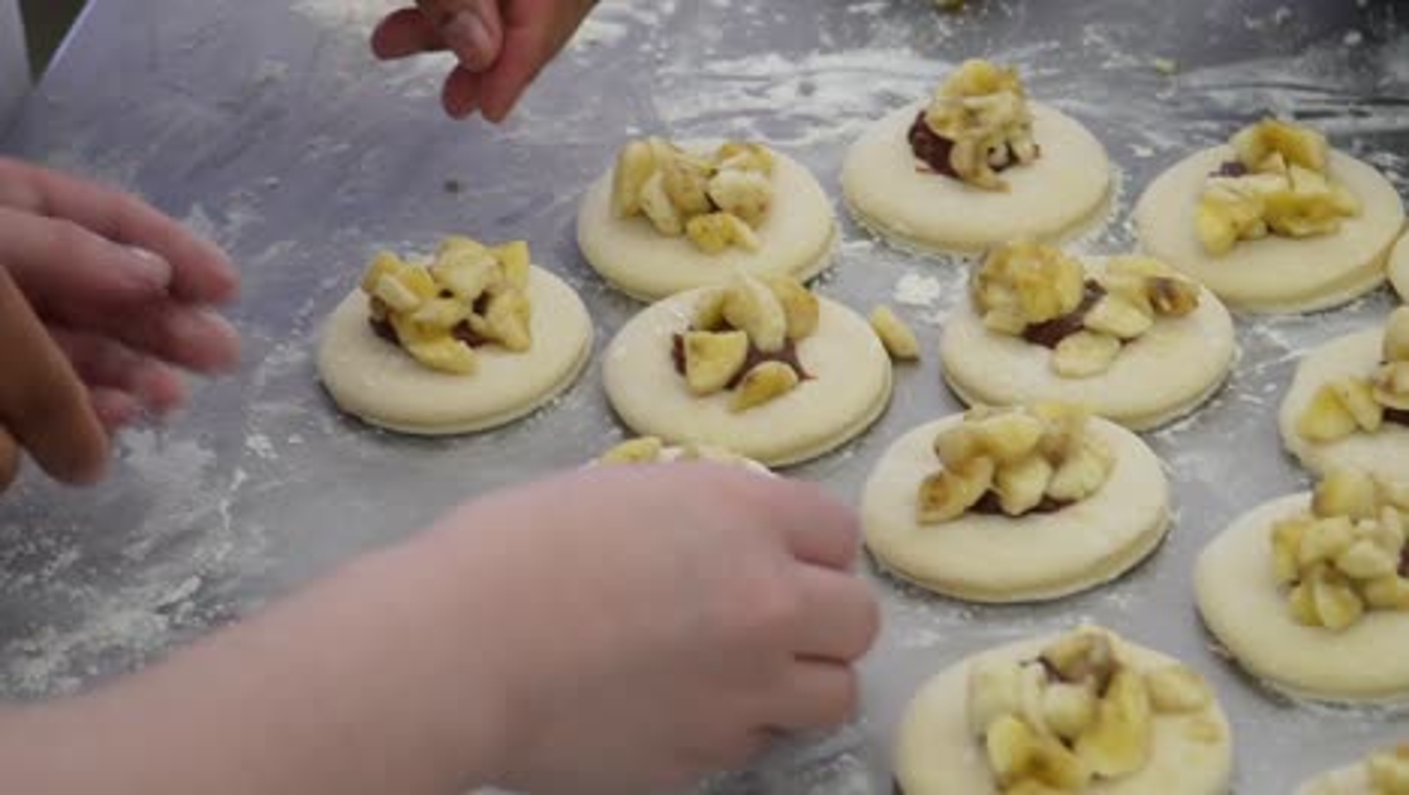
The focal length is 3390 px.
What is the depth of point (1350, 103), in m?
1.052
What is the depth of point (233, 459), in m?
0.959
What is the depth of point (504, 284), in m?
0.988
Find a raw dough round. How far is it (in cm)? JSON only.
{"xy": [1016, 540], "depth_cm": 89.9}
